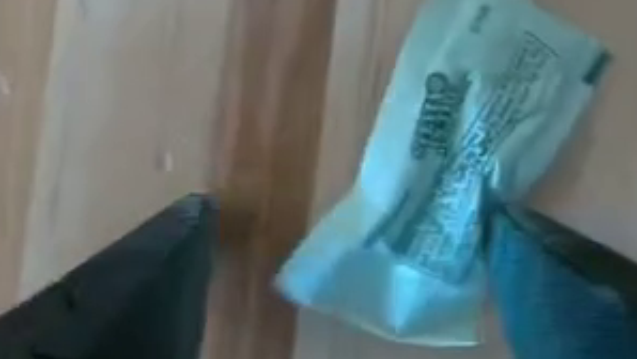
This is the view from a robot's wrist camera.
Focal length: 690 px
> How far away from the viewer does the point at (82, 189) sit in cm? Format: JSON
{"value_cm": 10.0}
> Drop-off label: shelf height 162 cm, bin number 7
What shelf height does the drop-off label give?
The label gives a shelf height of 162 cm.
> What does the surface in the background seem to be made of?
It seems to be made of wood.
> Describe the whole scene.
A small, pale packet with printed text lies at an angle over a wooden surface with light and darker brown bands. Dark gripper fingers reach in from the lower left and lower right, and the image is rather blurry.
> Find the depth of the sachet seen at (390, 287). Use cm. Format: JSON
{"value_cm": 10.7}
> Judging from the image, how far is the point at (610, 60) from the sachet seen at (390, 287) in cm? Format: JSON
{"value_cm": 5.0}
> The point at (441, 293) is how far from the camera in cm? Format: JSON
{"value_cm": 10.8}
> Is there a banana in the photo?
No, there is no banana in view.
